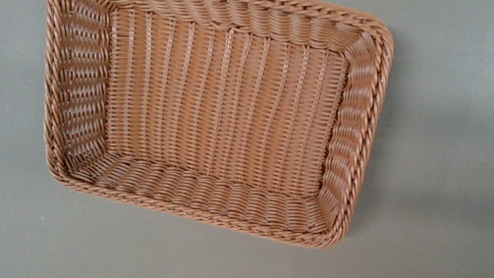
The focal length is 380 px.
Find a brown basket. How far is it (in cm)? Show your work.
Location: (361, 126)
Opposite edges: (45, 66), (372, 137)
Apparent size = sqrt((372 - 45)^2 + (137 - 66)^2) = 335 px
True size: about 34.5 cm
Distance from the camera = focal length * true size / apparent size = 380 * 34.5 / 335 = 39.1 cm
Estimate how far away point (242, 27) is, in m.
0.411
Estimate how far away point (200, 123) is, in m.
0.453
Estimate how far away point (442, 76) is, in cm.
42.1
